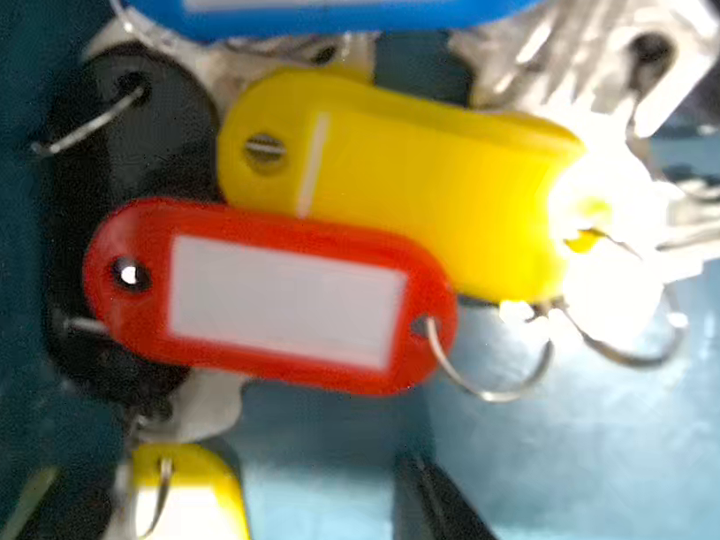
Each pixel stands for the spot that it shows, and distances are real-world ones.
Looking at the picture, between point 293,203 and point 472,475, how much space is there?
0.174ft

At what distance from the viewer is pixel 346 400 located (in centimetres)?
9.3

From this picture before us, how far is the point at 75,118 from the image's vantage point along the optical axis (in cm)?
6.6

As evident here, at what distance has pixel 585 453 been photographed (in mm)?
99

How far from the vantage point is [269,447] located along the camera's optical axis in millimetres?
96

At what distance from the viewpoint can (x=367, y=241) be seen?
0.229 ft

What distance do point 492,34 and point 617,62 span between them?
0.046ft

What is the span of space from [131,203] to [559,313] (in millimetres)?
59

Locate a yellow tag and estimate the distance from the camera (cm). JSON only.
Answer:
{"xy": [399, 182], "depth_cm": 6.9}

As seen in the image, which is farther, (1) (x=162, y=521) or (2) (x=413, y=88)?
(1) (x=162, y=521)

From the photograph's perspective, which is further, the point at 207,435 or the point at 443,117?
the point at 207,435

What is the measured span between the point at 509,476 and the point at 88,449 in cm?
6.3

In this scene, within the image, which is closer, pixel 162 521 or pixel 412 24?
pixel 412 24

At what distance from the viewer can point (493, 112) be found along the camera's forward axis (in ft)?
0.23

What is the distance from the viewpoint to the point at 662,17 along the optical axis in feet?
0.22

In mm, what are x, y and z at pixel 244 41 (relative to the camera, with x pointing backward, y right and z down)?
(-64, -13, -25)

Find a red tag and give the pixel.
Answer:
(269,297)

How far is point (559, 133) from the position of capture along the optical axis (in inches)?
2.78

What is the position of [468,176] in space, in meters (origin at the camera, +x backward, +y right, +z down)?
(-0.070, 0.012, -0.010)
